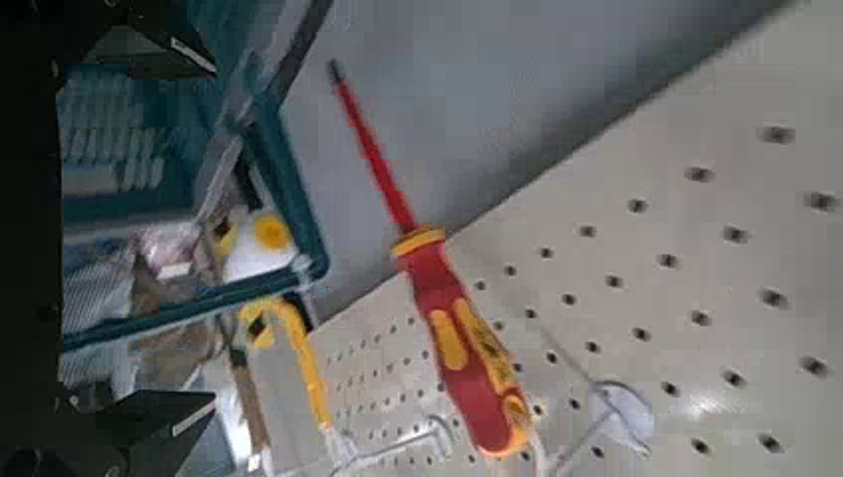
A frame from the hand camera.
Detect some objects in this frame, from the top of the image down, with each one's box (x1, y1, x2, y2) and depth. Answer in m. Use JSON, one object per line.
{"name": "white pegboard", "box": [314, 0, 843, 477], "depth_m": 0.195}
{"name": "red and yellow screwdriver", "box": [328, 60, 531, 457], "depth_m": 0.171}
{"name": "metal pegboard hook", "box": [533, 382, 654, 477], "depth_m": 0.230}

